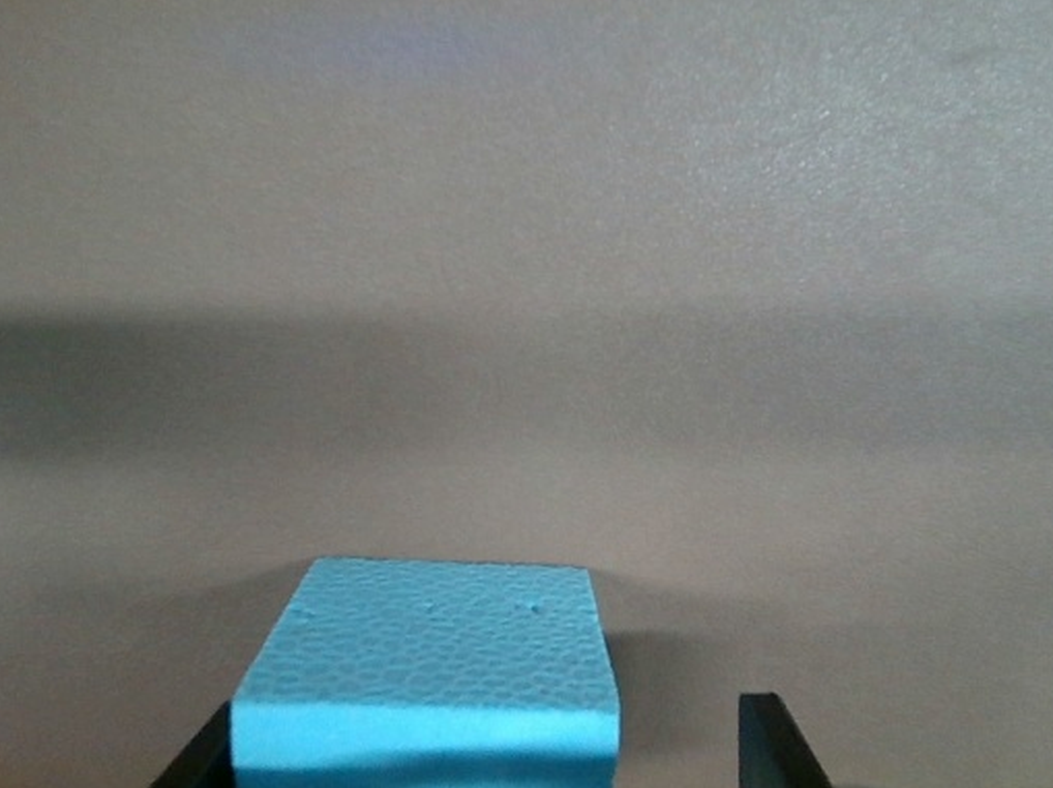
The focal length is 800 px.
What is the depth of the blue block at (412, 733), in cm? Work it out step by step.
Real size: about 5.7 cm
Opposite edges: (232, 733), (617, 733)
Size in pixels = 617 - 232 = 385 px
Depth = focal length * real size / size in pixels = 800 * 5.7 / 385 = 11.8 cm
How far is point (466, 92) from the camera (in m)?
0.157
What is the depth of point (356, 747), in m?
0.118
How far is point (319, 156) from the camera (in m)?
0.158
